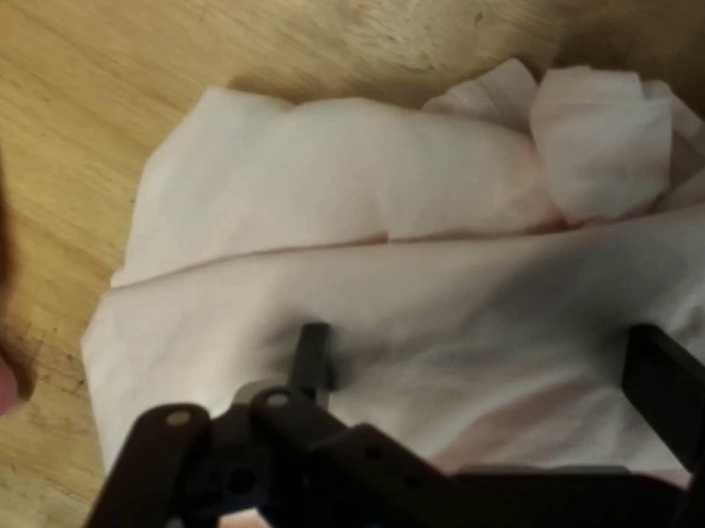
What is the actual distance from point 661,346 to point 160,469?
0.393 ft

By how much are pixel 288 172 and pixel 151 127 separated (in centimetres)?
6.9

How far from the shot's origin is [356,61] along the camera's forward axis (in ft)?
0.56

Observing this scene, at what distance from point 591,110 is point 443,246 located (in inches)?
1.85

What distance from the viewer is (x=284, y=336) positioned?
6.08 inches

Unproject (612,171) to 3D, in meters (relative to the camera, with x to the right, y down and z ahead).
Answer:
(0.063, -0.022, 0.132)

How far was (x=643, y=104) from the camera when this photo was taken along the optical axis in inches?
5.02

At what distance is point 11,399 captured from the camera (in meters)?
0.23

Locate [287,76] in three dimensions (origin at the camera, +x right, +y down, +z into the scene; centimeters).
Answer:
(-2.0, -5.9, 17.6)

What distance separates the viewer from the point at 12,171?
0.676ft

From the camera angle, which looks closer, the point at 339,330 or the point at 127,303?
the point at 339,330

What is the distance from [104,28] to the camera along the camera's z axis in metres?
0.18

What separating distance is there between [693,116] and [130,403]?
190mm

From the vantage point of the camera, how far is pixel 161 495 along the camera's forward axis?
8.8cm

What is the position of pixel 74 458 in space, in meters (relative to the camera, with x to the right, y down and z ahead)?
(-0.122, 0.086, 0.249)

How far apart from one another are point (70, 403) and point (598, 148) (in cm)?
22.5

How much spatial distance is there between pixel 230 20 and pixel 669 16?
0.13 m

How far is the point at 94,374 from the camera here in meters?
0.20

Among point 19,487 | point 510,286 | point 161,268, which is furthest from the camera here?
point 19,487

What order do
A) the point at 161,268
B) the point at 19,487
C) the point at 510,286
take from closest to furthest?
the point at 510,286 < the point at 161,268 < the point at 19,487

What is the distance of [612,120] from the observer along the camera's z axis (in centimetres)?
12.9

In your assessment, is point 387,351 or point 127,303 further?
point 127,303

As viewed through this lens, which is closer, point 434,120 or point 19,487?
point 434,120
